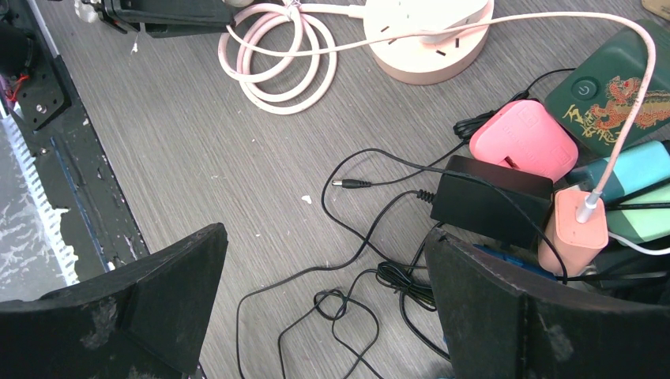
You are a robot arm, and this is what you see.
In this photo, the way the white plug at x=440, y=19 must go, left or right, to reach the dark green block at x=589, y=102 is right.
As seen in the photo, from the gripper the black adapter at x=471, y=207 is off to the right.
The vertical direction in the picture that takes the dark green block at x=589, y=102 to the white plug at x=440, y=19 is up.
